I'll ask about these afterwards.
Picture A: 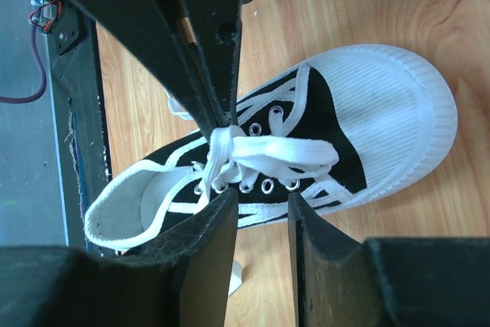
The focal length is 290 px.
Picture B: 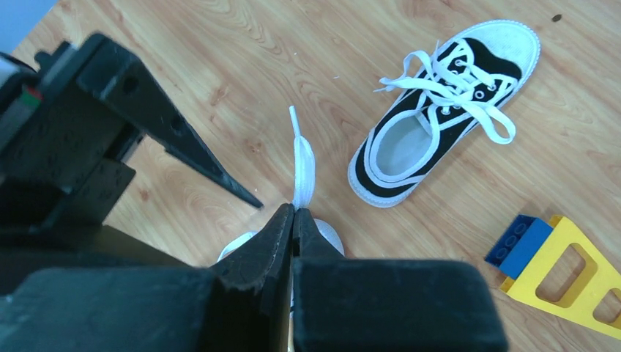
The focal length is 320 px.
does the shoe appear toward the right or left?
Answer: right
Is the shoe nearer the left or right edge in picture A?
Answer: right
